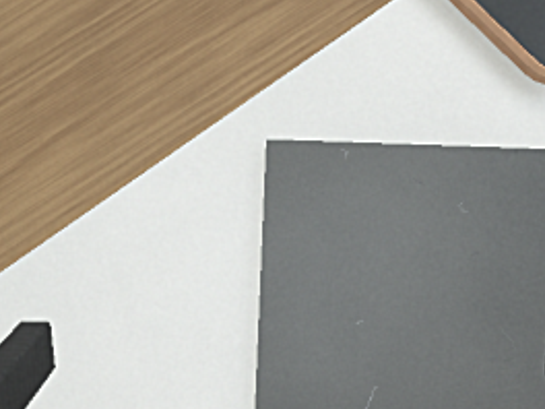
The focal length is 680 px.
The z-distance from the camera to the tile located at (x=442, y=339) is 18.3 cm.
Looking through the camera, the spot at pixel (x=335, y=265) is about 18.7 cm away.
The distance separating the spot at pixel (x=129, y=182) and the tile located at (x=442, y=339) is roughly 9.9 cm.
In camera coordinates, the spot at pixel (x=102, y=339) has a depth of 19.0 cm.
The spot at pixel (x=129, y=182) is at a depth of 19.7 cm.
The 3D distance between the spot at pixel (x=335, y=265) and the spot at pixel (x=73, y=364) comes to 7.8 cm.
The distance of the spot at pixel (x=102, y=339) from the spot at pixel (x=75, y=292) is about 1.5 cm.
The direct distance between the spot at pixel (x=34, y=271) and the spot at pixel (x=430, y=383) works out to 11.5 cm.
